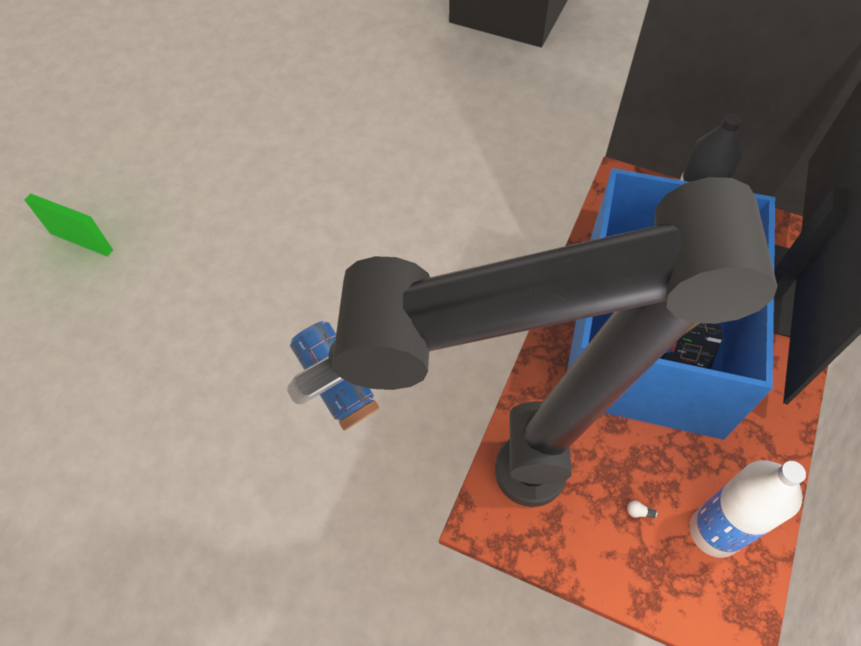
camera-to-jar seen at column 343, row 393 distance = 0.93 m.
the bulb seen at column 641, row 510 to the spot at column 831, row 494 straight line = 0.85 m.
line length the spot at column 693, row 339 to the monitor seen at column 824, row 257 = 0.26 m.
distance between the bottle seen at column 747, row 507 and the jar seen at column 343, row 393 = 0.59 m.
deeper of the bottle seen at column 747, row 507 and the monitor seen at column 824, row 257 = The monitor.
